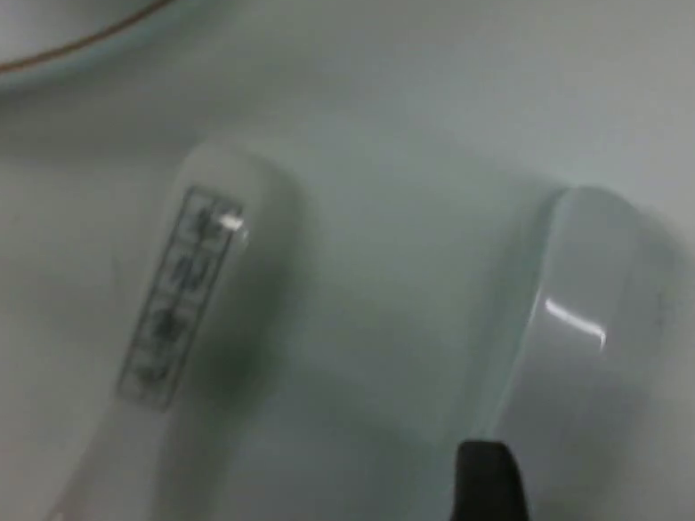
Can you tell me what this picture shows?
It is a blurry close-up of two pale, glossy, rounded handle-like objects on a whitish surface, one with dark boxed markings, with a brown-edged rim in a corner and a black tip at the bottom edge.
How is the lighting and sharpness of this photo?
Dim and rather blurry.
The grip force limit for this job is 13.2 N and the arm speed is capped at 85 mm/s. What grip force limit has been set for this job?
The grip force limit is 13.2 N.
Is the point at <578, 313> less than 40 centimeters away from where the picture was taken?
Yes.
